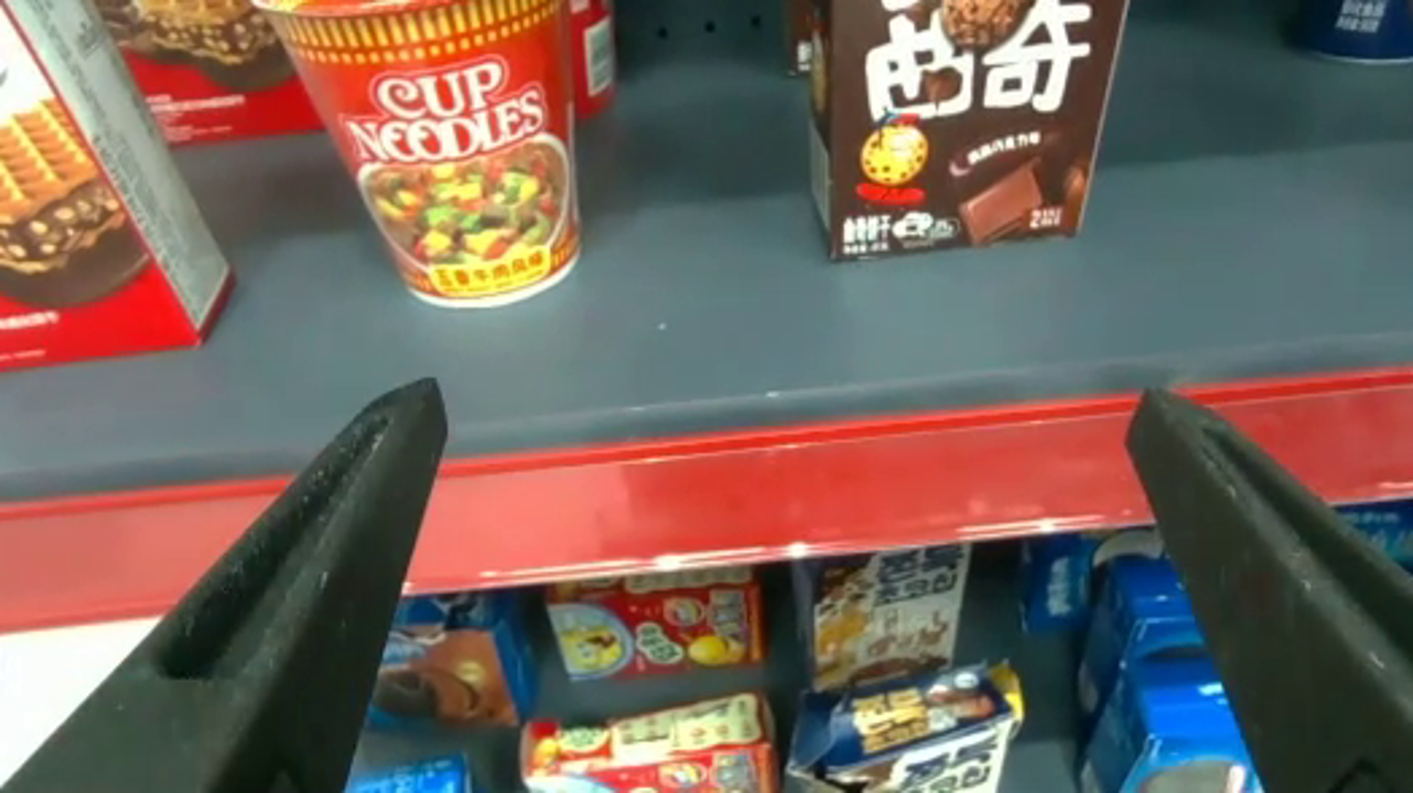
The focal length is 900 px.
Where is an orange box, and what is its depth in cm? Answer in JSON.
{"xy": [672, 764], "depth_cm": 56.0}
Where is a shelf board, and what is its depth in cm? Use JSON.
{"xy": [732, 376], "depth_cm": 27.3}
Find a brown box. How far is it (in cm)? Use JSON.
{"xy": [961, 76], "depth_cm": 27.5}
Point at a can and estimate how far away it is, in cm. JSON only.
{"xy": [1379, 12], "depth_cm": 39.7}
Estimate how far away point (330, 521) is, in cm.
9.5
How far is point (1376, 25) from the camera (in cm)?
40.1
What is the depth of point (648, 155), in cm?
38.7
